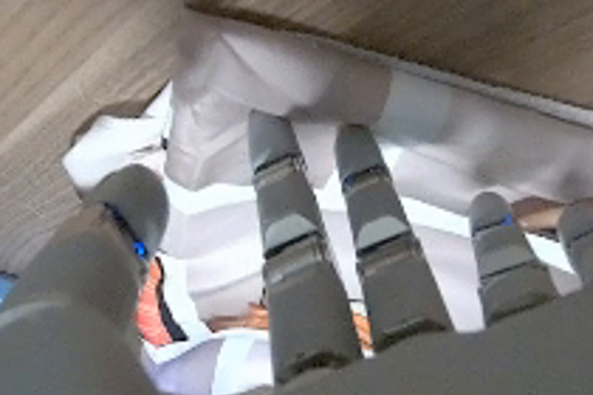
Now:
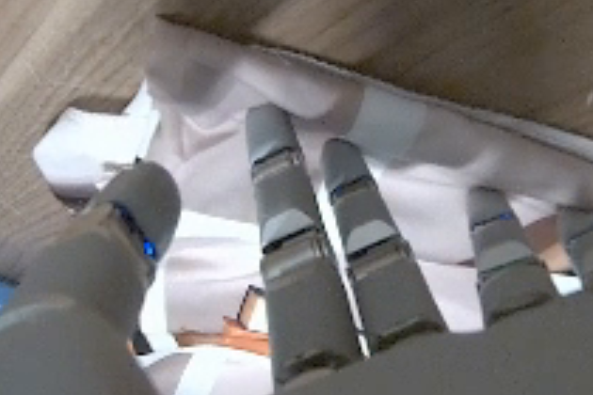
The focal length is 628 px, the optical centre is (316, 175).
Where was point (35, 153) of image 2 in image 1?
[66, 161]
